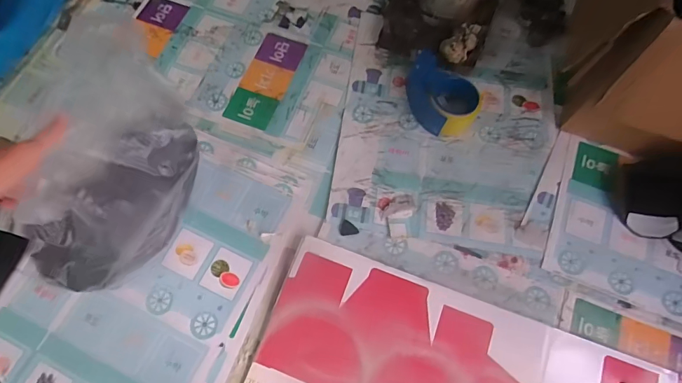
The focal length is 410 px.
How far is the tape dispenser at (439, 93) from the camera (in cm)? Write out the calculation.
Endpoints: (408, 73), (473, 123)
Physical size ≈ 14.9 cm
Size in the image = √((473 - 408)² + (123 - 73)²) = 82 px
Depth = focal length × physical size / size in the image = 410 × 14.9 / 82 = 74.5 cm
